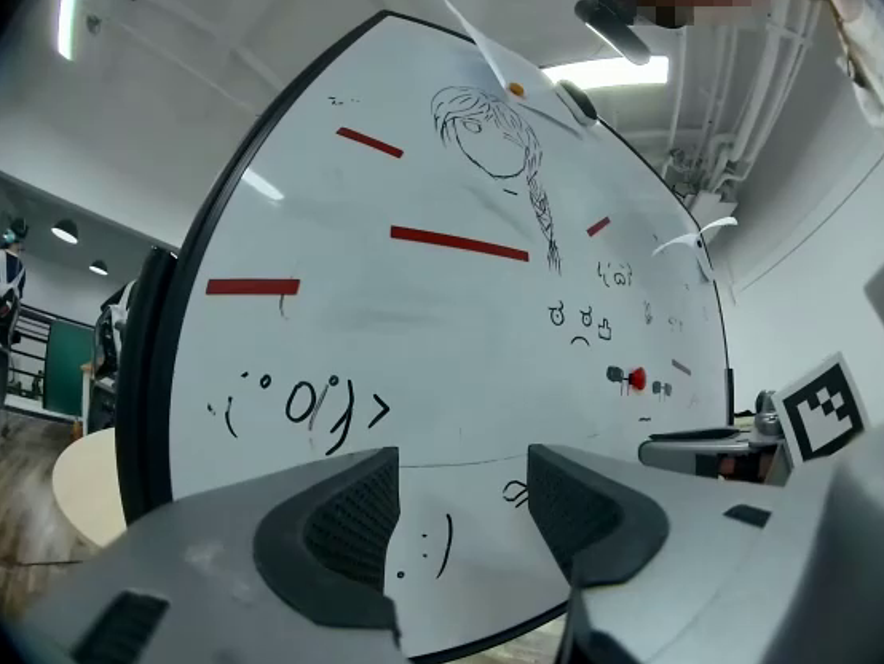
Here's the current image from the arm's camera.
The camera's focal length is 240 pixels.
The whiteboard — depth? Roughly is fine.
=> Its depth is about 18 centimetres.
